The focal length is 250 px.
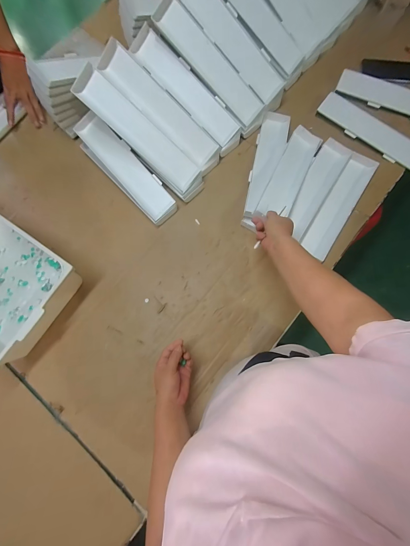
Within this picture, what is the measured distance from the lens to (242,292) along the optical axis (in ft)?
2.057

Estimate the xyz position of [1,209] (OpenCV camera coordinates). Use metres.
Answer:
(-0.560, -0.176, 0.683)

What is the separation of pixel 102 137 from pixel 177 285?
1.492ft

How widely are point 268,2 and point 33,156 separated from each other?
2.570 feet

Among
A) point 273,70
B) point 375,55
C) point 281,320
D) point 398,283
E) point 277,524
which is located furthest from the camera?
point 398,283

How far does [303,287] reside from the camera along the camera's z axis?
0.400 meters

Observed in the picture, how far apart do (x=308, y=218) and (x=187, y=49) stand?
0.524m

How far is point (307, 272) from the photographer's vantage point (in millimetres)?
409

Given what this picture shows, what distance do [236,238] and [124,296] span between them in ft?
1.076

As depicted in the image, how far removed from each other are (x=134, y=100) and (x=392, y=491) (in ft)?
2.497

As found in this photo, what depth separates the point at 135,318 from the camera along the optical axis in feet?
2.013

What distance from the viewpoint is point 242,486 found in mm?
193

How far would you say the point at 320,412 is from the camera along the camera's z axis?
200 mm

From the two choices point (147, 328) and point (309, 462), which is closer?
point (309, 462)

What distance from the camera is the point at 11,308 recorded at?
2.068 ft

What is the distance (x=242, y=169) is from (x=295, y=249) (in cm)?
36.7

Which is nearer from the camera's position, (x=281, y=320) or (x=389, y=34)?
(x=281, y=320)

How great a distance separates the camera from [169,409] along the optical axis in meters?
0.459

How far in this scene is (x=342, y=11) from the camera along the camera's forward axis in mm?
747

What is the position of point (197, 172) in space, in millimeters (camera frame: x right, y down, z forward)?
(-19, -271, 666)

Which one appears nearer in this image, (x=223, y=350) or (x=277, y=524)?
(x=277, y=524)

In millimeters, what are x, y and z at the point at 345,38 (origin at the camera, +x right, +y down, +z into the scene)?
(461, -770, 813)

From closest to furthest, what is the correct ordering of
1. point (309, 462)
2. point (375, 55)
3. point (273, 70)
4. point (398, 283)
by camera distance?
point (309, 462)
point (273, 70)
point (375, 55)
point (398, 283)
